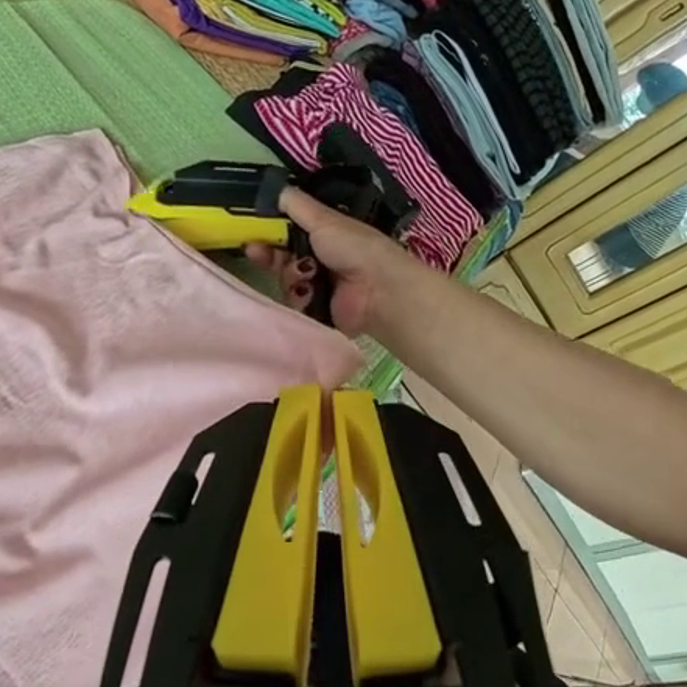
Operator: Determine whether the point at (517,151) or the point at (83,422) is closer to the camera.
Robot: The point at (83,422).
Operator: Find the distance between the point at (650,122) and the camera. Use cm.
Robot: 93.3 centimeters.
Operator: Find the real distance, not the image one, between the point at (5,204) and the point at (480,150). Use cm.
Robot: 80.1 centimeters.
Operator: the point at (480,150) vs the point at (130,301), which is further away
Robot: The point at (480,150).
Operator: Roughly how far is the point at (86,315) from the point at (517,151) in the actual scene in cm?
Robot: 81.9 centimeters.
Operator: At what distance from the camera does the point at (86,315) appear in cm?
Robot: 27.5 centimeters.
